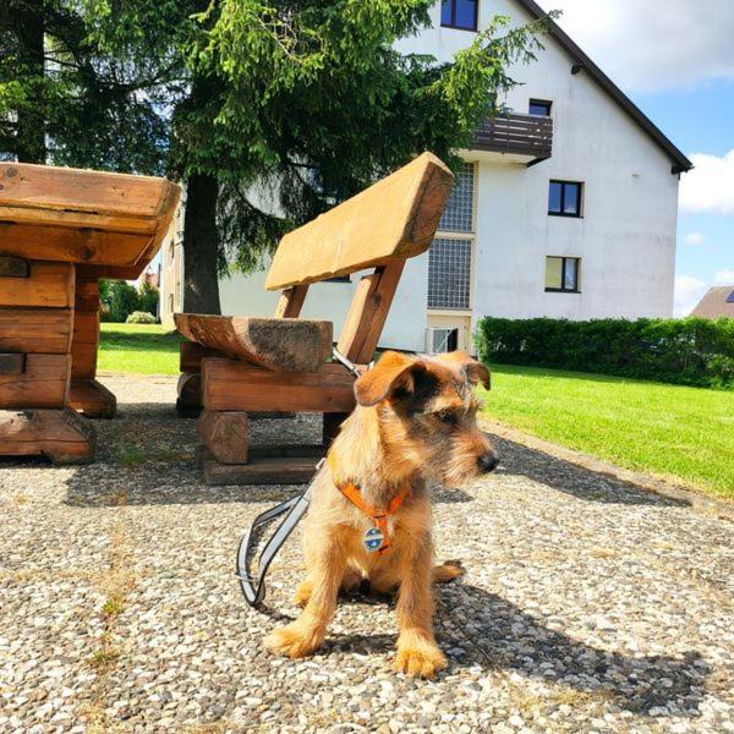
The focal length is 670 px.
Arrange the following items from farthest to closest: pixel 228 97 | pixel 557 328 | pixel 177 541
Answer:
1. pixel 557 328
2. pixel 228 97
3. pixel 177 541

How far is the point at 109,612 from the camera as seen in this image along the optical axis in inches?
91.4

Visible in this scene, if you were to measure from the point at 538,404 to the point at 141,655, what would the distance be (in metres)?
7.62

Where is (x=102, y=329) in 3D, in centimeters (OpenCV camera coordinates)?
(-851, -120, 2161)

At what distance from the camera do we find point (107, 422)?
6.24 meters

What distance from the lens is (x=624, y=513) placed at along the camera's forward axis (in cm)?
384

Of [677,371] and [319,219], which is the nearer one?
[319,219]

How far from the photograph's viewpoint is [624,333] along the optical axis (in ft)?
59.3

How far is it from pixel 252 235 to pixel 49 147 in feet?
16.2

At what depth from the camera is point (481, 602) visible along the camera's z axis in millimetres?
2537

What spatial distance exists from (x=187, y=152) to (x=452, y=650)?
40.3ft

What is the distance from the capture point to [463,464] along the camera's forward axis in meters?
1.98

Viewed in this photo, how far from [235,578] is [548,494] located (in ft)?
7.33

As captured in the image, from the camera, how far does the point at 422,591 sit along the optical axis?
2160 mm

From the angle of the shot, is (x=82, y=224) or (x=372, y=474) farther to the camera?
(x=82, y=224)

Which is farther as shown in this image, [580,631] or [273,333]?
[273,333]

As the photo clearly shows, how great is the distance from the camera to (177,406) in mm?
6797

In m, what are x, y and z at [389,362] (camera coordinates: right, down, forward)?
(0.07, -0.01, 2.05)

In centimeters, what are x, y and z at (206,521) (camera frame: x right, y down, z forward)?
(-81, 78, 338)

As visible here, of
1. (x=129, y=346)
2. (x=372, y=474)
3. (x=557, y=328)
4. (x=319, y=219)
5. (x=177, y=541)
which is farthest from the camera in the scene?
(x=557, y=328)

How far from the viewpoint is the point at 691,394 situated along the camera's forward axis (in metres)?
13.1

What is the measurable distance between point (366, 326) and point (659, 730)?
2.68 m

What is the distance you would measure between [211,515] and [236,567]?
102 cm
